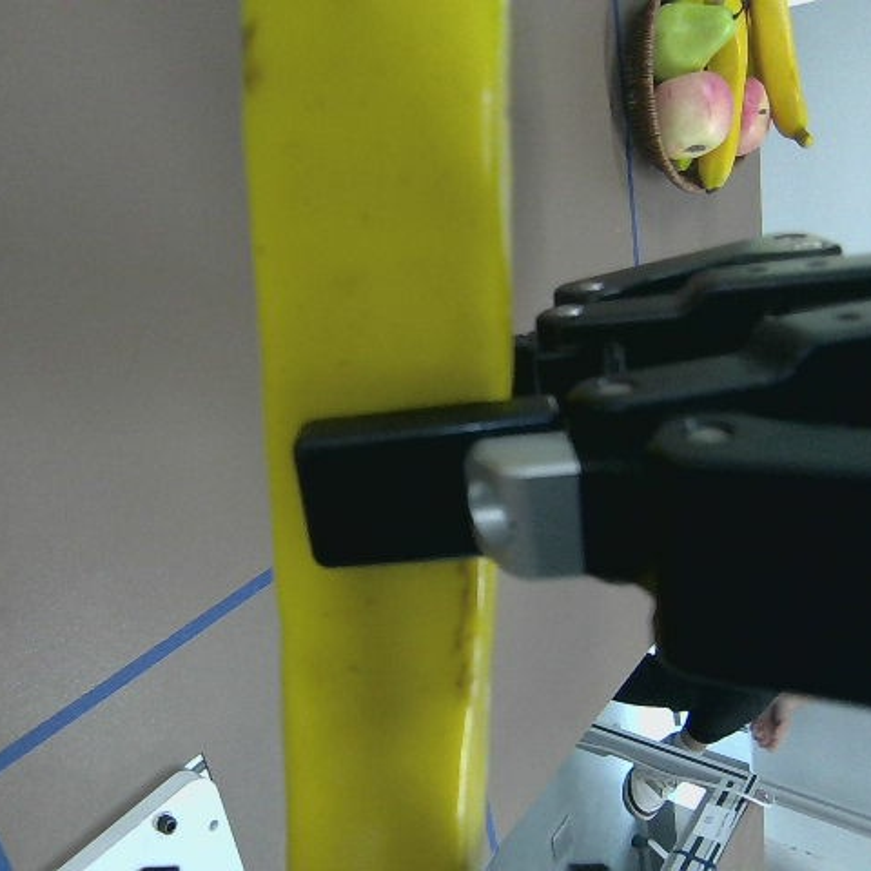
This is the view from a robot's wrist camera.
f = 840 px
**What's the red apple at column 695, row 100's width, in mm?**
70 millimeters

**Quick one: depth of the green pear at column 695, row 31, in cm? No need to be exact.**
80 centimeters

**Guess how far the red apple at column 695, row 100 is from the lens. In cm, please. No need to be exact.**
81 centimeters

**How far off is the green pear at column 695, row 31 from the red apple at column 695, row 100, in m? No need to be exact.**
0.06 meters

